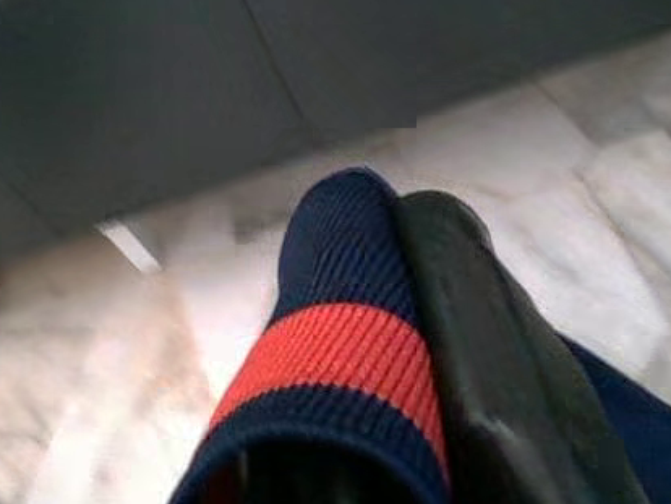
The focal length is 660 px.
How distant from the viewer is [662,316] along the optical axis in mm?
793

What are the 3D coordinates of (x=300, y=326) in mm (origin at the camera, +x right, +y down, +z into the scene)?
(-3, 7, 62)

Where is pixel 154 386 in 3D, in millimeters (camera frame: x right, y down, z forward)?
(-263, 194, 968)

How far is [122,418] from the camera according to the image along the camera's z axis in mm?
957

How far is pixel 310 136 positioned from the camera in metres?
0.80

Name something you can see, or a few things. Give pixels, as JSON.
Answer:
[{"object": "red band", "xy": [337, 367]}]

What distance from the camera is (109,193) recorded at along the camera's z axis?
2.758 feet

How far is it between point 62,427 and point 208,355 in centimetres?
24.5

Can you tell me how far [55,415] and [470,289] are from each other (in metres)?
1.06

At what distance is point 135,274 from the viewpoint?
1.12 metres

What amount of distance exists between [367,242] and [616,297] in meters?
0.82

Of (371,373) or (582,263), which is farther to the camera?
(582,263)

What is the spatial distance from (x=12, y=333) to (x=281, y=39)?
0.77 meters

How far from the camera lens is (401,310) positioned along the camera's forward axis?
0.214 ft

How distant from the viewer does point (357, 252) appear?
71 mm

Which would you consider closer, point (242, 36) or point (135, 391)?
point (242, 36)

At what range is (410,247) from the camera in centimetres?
7.8

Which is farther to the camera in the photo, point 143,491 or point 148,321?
point 148,321
